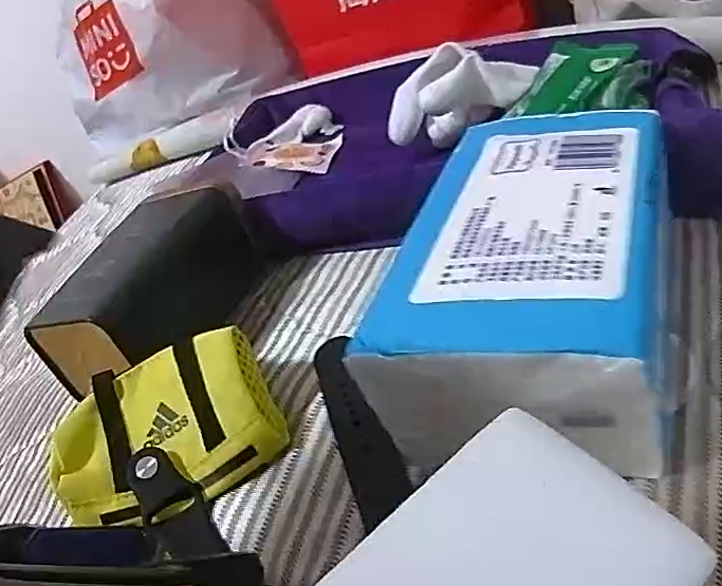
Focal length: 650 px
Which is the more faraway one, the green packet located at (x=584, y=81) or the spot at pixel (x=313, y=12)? the spot at pixel (x=313, y=12)
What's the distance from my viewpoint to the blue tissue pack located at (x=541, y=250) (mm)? around 195 mm
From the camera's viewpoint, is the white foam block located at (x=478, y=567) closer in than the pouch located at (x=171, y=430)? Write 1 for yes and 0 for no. 1
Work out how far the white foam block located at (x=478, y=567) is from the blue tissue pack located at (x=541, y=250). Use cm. around 11.9 cm
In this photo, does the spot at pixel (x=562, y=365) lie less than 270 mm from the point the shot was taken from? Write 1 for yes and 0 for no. 1
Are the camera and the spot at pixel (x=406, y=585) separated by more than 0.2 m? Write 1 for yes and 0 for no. 0
